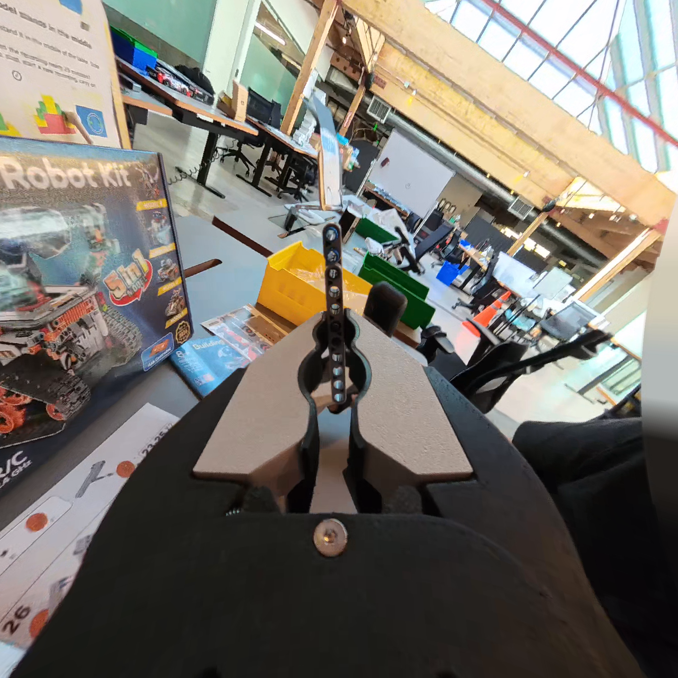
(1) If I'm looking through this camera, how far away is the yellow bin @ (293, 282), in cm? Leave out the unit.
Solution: 55.5
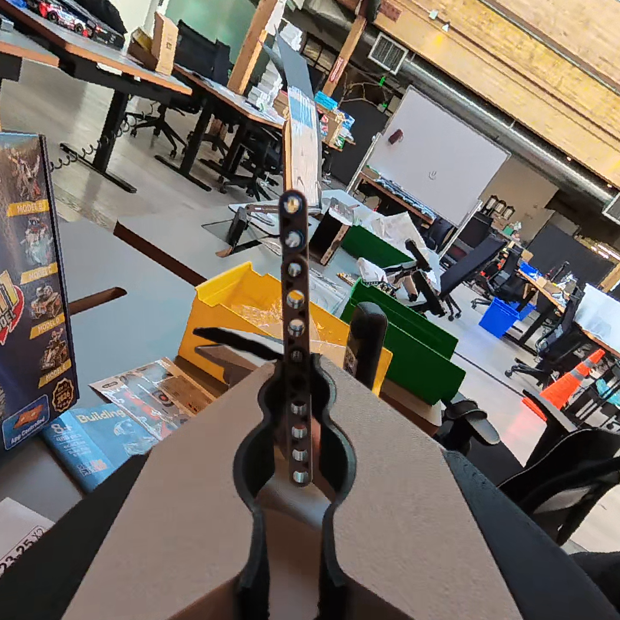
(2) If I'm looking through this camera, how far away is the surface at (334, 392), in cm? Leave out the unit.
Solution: 11.3
